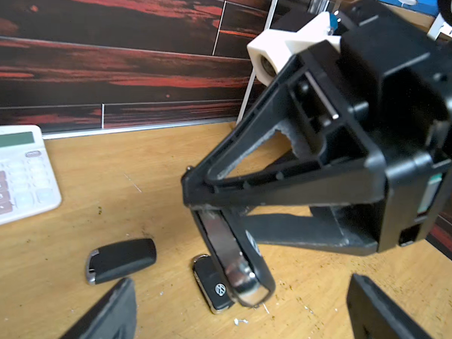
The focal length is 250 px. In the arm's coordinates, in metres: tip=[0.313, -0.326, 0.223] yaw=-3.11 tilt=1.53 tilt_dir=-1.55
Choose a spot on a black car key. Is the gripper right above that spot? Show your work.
Black car key: at (234, 256)
Spot straight below the gripper: (237, 291)
Gap right in the image ≈ -0.004 m
Gap up in the image ≈ 0.010 m
Image right, in the arm's axes = (cos(yaw), sin(yaw)) = (cos(-3.11), sin(-3.11)) = (-1.000, -0.032)
Image up, in the arm's axes = (-sin(yaw), cos(yaw)) = (0.032, -1.000)
Move = gap right × image right + gap up × image up = -0.004 × (-1.000, -0.032) + 0.010 × (0.032, -1.000) = (0.004, -0.010) m
Goal = tip + move = (0.313, -0.326) + (0.004, -0.010) = (0.317, -0.336) m
Distance to move = √(0.004² + (-0.010)²) = 0.011 m
Lined up (within 0.02 m)? 0.011 < 0.02, so yes
